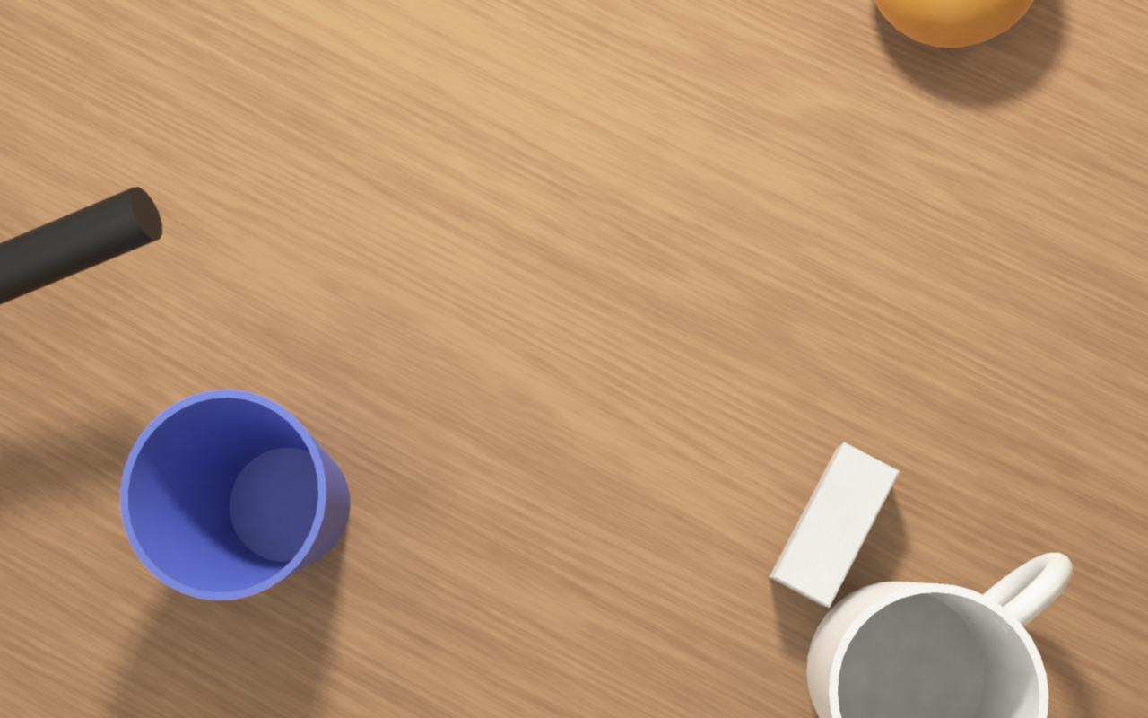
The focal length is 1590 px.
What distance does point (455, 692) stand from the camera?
2.255 ft

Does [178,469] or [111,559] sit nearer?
[178,469]

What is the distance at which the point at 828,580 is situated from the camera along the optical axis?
2.113ft

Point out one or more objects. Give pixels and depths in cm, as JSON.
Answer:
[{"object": "box", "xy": [834, 524], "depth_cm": 64.7}, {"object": "mug", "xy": [936, 649], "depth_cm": 67.1}]

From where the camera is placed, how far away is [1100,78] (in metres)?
0.70

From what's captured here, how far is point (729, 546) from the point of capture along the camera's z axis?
0.69 metres

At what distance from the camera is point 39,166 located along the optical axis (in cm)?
73.3

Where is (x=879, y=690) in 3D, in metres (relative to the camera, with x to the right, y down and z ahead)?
(0.129, 0.140, 0.670)

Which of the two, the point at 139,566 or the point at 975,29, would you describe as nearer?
the point at 975,29

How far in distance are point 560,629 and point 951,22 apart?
305 millimetres

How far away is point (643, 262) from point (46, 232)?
0.25 m

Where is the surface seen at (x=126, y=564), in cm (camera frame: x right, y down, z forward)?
(-19.9, 9.1, 70.5)

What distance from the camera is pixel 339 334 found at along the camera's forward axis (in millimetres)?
712

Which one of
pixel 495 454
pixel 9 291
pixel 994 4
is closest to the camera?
pixel 9 291

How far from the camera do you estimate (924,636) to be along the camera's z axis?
0.67m

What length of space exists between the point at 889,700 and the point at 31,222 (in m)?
0.44

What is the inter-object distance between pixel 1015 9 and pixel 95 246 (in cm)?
38.3

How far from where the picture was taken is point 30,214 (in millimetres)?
730
